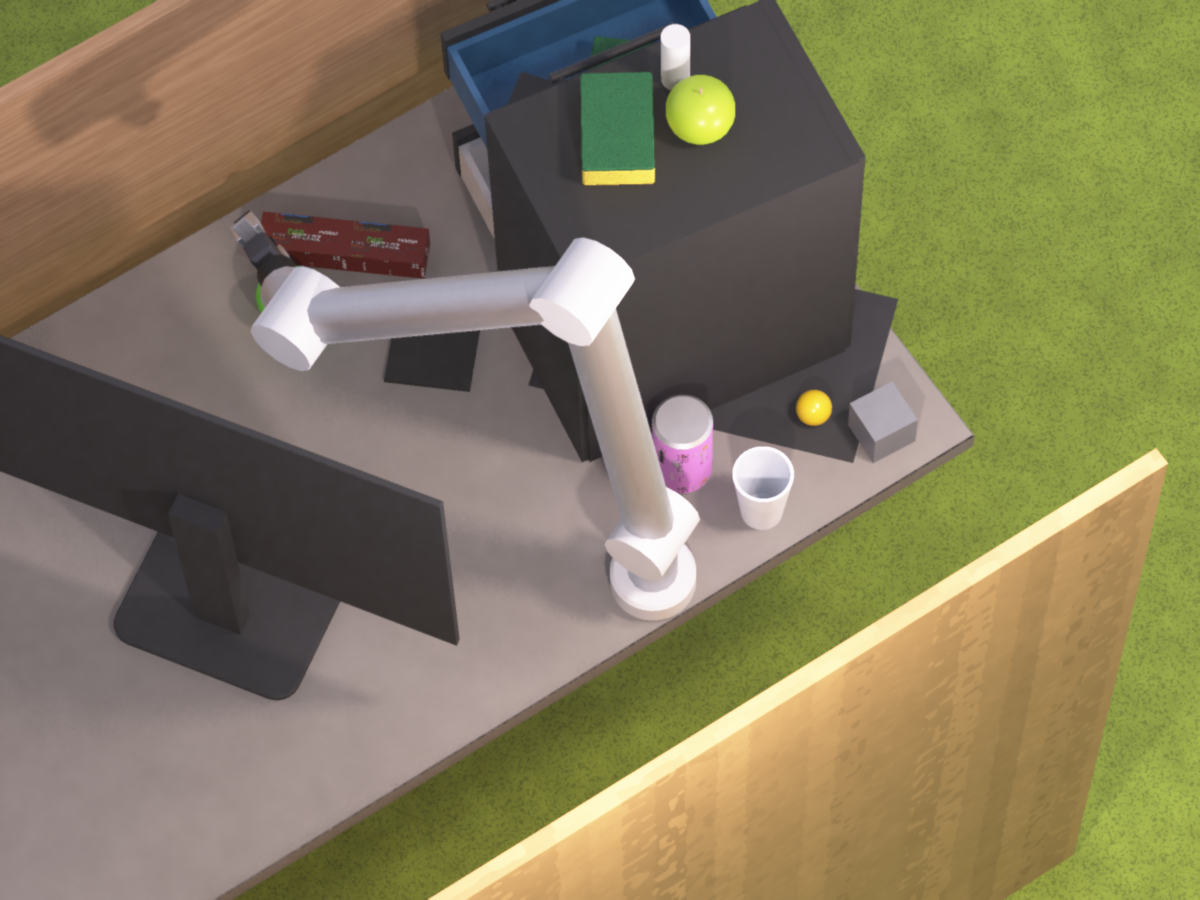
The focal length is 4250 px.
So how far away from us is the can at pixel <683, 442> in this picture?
4.60 m
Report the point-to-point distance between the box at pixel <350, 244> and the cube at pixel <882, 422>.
0.64 m
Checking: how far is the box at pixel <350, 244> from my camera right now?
4.81 m
